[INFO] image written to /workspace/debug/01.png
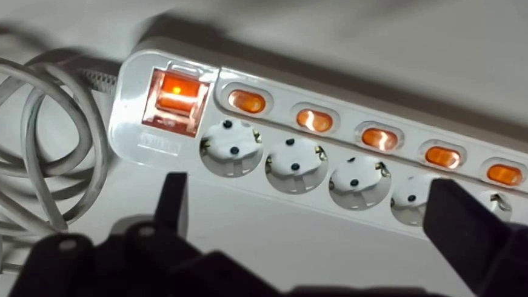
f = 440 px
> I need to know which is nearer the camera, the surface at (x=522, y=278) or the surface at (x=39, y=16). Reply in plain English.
The surface at (x=522, y=278) is the nearer one.
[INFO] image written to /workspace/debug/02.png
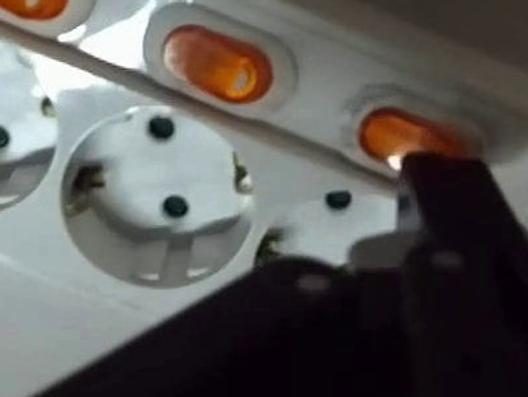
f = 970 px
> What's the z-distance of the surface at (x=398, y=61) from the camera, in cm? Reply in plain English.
Roughly 18.5 cm.
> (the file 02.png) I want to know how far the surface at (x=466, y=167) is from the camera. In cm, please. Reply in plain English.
About 16.0 cm.
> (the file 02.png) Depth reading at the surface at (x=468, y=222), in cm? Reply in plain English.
The camera is 14.2 cm from the surface at (x=468, y=222).
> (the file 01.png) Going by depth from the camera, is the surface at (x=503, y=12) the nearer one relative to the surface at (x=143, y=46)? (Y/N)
N.
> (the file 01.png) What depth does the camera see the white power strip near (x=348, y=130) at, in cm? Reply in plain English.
Approximately 27.5 cm.
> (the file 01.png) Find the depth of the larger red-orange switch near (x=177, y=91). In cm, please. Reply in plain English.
I'd say 25.4 cm.
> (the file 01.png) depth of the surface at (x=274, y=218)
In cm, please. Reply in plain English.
Somewhere near 34.0 cm.
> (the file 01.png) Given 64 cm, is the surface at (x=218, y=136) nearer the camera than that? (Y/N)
Y.
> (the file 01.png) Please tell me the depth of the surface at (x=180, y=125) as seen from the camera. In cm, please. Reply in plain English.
I'd estimate 26.3 cm.
